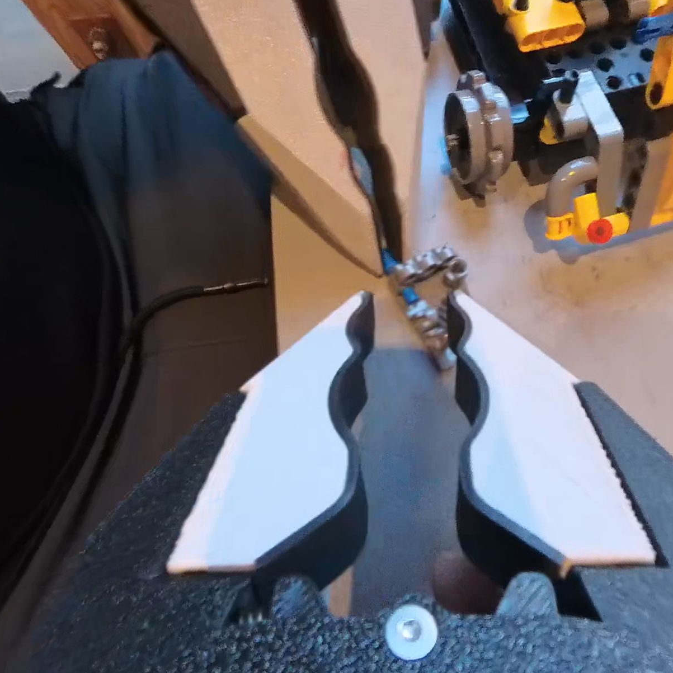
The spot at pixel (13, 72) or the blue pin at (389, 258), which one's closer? The blue pin at (389, 258) is in front.
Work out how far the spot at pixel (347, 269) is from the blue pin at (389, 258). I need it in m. Around 0.017 m, point to point.
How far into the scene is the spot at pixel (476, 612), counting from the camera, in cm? Somewhere near 12.9 cm.
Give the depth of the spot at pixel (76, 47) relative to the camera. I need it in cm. Maybe 99.2 cm.
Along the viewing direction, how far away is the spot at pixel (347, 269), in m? 0.171 m.
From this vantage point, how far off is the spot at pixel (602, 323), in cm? I'd say 14.8 cm.
